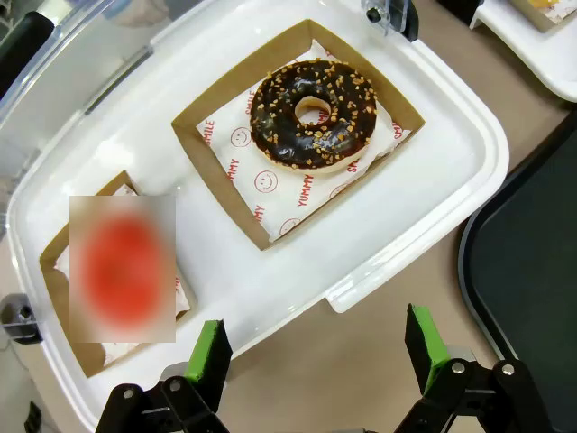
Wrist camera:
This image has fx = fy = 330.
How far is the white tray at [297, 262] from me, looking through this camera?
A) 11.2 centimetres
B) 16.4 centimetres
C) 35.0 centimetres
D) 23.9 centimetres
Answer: D
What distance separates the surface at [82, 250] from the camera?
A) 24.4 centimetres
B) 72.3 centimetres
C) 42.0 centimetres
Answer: A
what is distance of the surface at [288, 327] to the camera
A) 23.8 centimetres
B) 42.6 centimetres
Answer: A
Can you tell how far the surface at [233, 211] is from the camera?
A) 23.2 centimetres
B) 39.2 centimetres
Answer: A
